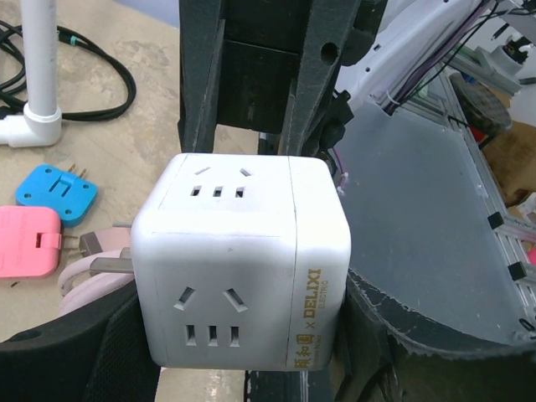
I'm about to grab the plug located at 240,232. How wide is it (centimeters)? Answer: about 5.6 centimeters
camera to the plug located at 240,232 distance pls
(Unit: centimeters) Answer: about 9.1 centimeters
